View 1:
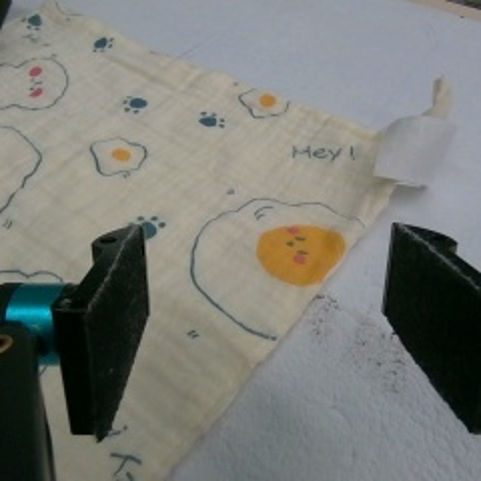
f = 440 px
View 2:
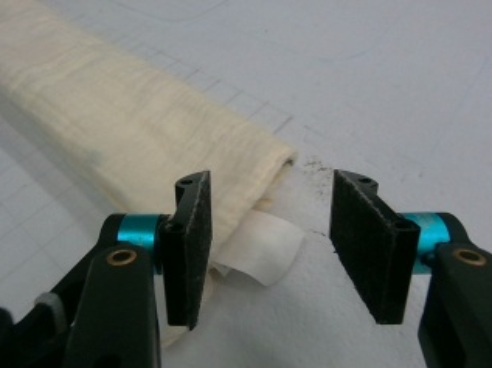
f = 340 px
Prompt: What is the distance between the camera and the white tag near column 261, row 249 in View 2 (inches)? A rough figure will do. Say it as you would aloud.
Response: Six inches.

